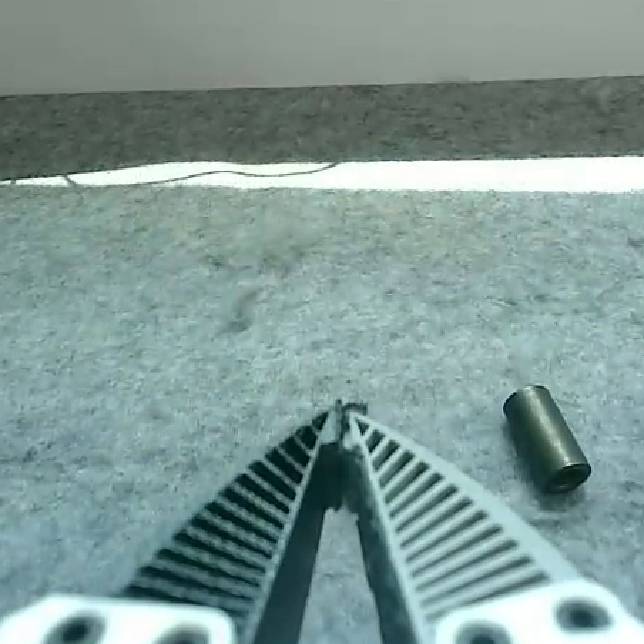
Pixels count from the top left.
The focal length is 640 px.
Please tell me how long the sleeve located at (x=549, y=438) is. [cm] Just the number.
3.8
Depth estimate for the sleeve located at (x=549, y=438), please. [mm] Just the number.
216
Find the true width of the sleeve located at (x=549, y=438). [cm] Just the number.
2.0
